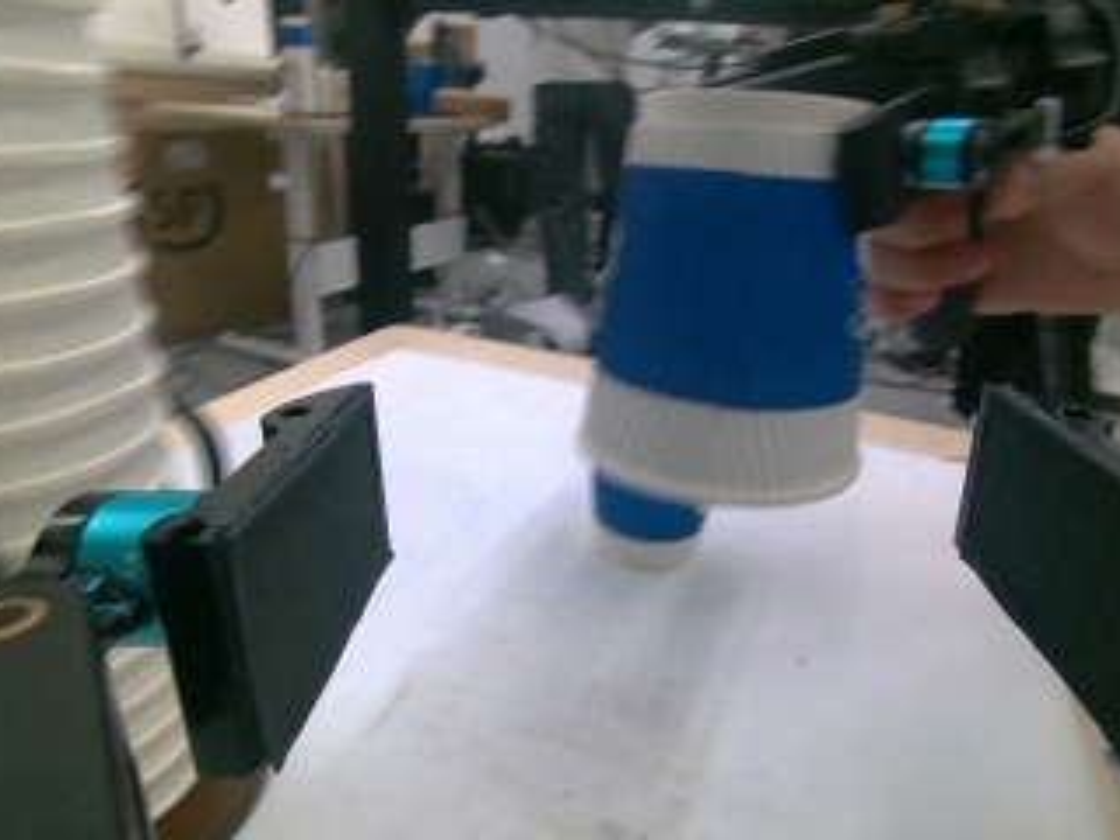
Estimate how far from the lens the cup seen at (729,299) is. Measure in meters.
0.178 m
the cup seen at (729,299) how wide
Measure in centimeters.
6.6 cm
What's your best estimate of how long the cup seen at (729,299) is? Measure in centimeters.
10.0 cm
